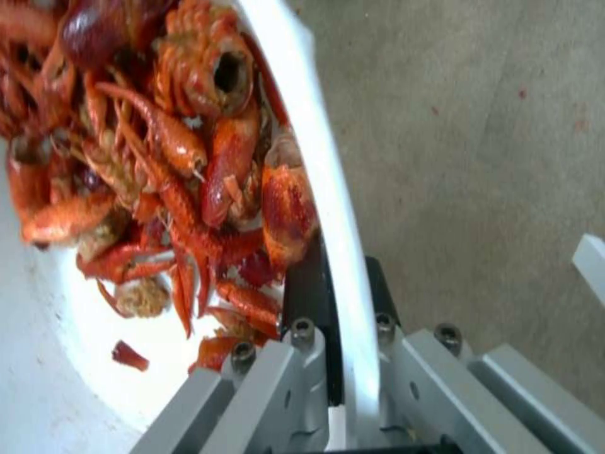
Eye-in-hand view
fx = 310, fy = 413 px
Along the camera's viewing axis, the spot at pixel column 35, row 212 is 7 inches out.
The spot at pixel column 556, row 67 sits 23 inches from the camera.
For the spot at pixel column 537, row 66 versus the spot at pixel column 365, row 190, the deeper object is the spot at pixel column 365, row 190.
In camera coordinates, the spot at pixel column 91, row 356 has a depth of 8 inches.
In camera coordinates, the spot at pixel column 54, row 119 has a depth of 6 inches.
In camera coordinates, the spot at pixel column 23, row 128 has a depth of 6 inches.
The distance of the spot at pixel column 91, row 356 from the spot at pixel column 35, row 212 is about 3 inches.
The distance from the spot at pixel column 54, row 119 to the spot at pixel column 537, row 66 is 29 inches.
